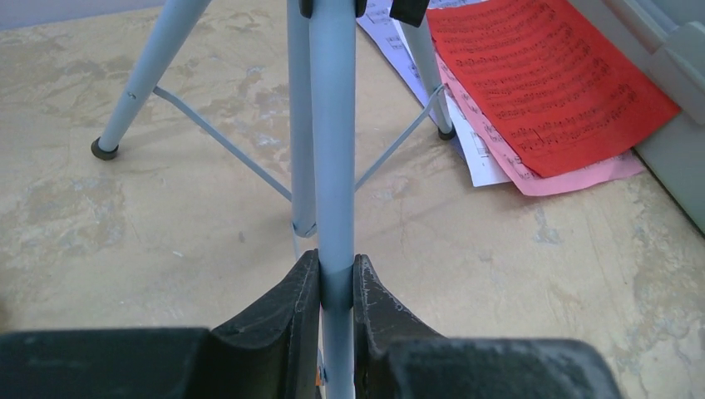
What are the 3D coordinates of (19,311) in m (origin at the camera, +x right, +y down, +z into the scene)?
(-0.253, 0.083, 0.266)

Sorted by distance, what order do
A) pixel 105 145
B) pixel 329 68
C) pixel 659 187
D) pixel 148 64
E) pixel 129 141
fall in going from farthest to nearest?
pixel 659 187, pixel 129 141, pixel 105 145, pixel 148 64, pixel 329 68

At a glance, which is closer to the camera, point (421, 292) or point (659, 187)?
point (421, 292)

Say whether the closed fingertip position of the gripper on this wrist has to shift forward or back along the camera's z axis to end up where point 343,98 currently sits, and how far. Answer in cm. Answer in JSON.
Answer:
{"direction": "back", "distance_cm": 4.1}

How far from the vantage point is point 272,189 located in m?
0.345

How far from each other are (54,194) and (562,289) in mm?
472

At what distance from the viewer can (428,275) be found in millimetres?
328

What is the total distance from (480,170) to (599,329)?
18.5 centimetres

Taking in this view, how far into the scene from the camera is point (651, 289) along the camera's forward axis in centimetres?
35.6

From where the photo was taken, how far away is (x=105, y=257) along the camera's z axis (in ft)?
0.962

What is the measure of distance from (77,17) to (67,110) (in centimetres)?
14.1

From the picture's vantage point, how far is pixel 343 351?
14.9 centimetres

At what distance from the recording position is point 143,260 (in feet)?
0.974

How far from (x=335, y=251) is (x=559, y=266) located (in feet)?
1.019

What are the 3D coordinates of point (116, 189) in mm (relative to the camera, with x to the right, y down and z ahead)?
(-217, -10, 321)

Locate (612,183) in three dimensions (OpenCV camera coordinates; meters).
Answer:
(0.297, -0.021, 0.413)

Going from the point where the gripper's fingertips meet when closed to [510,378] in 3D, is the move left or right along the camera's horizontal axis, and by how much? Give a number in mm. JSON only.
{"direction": "right", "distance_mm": 21}

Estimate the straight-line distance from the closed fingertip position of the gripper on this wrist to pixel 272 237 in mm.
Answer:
188

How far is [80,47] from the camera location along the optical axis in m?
0.391

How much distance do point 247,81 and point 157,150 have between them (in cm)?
12.6

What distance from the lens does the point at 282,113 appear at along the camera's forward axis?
0.390 m

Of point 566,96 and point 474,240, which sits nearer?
point 474,240

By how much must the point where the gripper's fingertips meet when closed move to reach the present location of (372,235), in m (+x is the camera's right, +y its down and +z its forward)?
(0.022, 0.008, 0.190)

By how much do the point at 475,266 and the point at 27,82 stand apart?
0.483 m

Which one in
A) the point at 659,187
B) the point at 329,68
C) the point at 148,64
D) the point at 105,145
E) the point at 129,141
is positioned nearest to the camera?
the point at 329,68

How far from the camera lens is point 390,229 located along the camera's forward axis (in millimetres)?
344

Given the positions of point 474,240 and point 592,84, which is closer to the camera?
point 474,240
